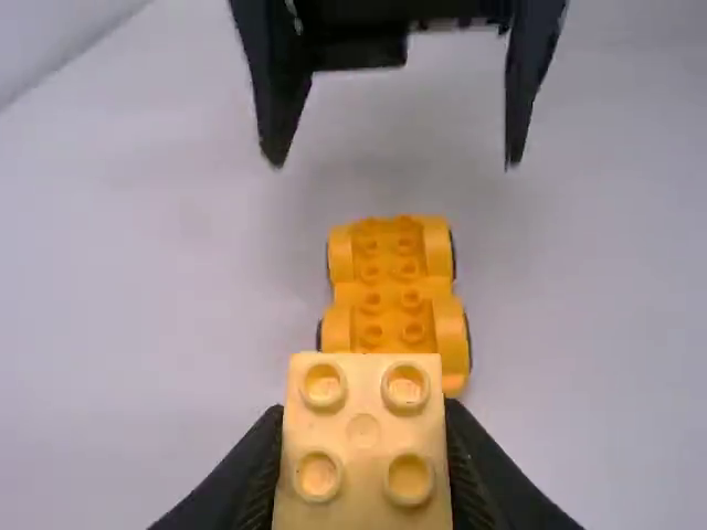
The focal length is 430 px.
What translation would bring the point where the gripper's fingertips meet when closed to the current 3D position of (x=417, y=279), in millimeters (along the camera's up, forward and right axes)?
(30, 96, 23)

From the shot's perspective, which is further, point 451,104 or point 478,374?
point 451,104

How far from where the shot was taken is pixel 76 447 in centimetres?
18.2

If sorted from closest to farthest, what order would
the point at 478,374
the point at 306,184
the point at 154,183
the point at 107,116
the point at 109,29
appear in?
the point at 478,374
the point at 306,184
the point at 154,183
the point at 107,116
the point at 109,29

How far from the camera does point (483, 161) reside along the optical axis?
0.901ft

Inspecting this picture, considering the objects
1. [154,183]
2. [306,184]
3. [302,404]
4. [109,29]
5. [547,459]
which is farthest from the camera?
[109,29]

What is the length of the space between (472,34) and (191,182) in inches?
11.39

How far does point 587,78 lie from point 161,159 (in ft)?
1.080

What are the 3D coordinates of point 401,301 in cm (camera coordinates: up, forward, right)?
(-1.4, 18.0, 1.6)

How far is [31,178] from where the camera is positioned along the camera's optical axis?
333 millimetres

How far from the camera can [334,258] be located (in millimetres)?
197

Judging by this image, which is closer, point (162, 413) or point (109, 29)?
point (162, 413)

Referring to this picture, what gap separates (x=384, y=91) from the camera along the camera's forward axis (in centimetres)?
35.0

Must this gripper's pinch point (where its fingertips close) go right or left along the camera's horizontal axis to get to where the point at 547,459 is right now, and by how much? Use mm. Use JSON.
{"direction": "right", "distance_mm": 67}

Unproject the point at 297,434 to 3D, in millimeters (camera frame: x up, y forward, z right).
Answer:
(-32, 82, -12)

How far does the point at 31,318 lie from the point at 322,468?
23.4 cm

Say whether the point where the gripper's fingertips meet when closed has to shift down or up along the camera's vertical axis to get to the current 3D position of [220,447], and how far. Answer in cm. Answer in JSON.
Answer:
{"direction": "down", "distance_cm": 3.8}

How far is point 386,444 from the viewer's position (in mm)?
81

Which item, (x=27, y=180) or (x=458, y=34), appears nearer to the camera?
(x=27, y=180)

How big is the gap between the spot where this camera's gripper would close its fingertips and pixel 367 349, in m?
0.075

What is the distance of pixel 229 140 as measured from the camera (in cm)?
33.0

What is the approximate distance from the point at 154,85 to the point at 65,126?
0.088 meters

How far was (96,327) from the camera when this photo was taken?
22.5 centimetres

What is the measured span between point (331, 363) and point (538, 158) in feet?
0.768

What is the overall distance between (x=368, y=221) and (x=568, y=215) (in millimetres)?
112

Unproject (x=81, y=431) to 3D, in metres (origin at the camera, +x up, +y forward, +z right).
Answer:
(-0.071, 0.186, -0.123)

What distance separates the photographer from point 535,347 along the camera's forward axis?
18.6 centimetres
